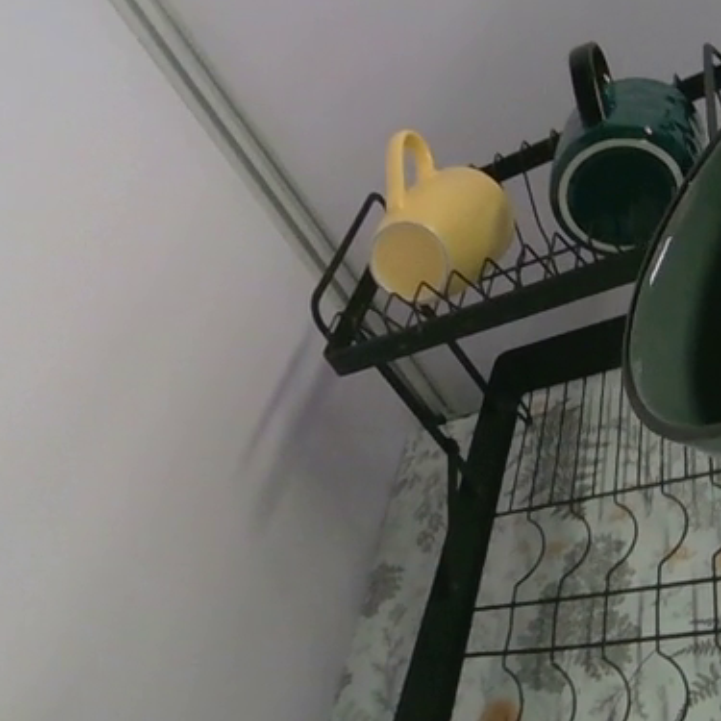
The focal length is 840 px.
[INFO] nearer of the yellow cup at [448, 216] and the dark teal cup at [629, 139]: the dark teal cup
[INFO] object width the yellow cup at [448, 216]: 9 cm
